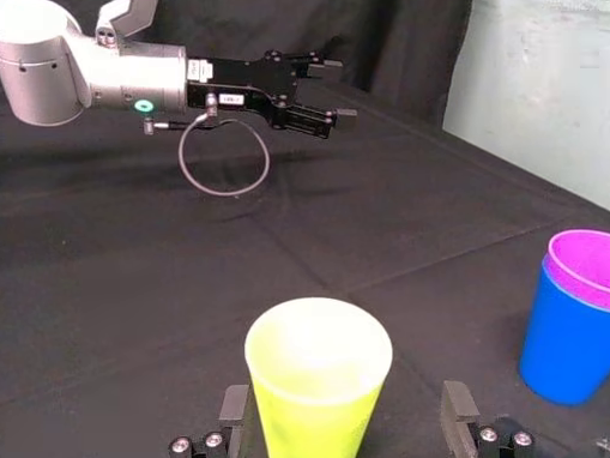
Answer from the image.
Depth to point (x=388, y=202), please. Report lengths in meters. 0.499 m
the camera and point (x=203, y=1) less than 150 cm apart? Yes
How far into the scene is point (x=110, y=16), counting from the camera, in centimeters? 36.5 cm
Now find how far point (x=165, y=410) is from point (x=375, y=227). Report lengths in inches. 10.2 in
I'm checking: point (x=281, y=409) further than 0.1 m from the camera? Yes
